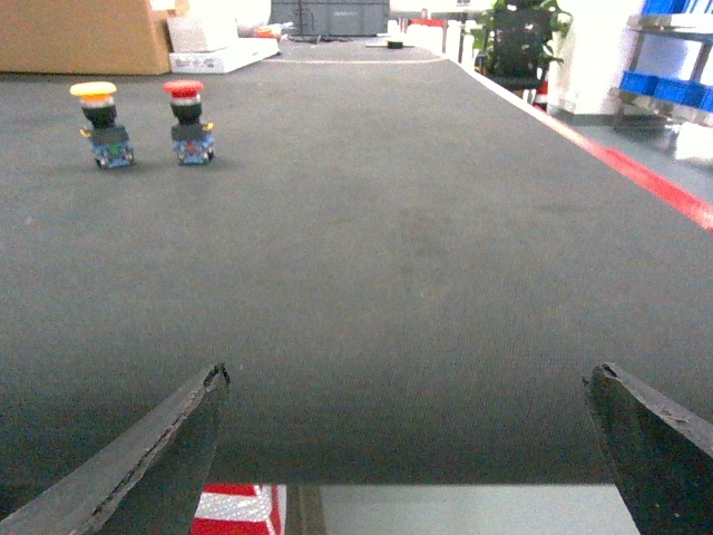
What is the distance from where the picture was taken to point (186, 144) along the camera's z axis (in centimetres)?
46.0

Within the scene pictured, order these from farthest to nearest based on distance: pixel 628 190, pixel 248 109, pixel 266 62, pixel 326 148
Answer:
pixel 266 62
pixel 248 109
pixel 326 148
pixel 628 190

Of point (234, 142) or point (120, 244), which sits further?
point (234, 142)

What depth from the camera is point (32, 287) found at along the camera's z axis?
0.271 metres

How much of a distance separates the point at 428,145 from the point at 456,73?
0.720 meters

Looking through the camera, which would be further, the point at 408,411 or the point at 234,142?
the point at 234,142

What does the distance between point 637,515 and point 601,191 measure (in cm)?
40.0

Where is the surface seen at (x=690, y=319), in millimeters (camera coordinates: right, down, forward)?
(185, 24, 253)

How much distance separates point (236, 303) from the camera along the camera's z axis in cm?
25.9

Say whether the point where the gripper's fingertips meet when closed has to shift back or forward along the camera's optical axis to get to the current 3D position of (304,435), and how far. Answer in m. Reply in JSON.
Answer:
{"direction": "forward", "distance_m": 0.104}

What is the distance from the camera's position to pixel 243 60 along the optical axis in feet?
4.075

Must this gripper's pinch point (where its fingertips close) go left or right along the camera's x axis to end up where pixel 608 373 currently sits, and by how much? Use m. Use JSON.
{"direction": "right", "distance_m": 0.044}

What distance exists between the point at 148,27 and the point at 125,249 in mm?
956

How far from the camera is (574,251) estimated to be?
316mm

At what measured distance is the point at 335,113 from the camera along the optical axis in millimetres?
720

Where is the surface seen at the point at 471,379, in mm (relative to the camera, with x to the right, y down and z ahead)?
(53, 50, 221)

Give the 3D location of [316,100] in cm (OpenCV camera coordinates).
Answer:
(-8.7, -32.3, 81.5)

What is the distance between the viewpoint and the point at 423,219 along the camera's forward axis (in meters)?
0.361

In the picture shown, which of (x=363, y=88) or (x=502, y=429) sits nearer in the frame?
(x=502, y=429)

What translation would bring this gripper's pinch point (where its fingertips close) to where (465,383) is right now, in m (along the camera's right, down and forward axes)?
(0.040, 0.029, 0.118)

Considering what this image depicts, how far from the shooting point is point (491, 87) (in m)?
0.955

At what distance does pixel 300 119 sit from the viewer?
26.62 inches

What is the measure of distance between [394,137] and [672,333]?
0.426 meters

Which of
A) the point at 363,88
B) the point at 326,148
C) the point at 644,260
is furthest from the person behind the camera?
the point at 363,88

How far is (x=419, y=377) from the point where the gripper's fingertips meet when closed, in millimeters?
124

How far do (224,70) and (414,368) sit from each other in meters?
1.120

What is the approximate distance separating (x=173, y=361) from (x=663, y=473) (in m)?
0.207
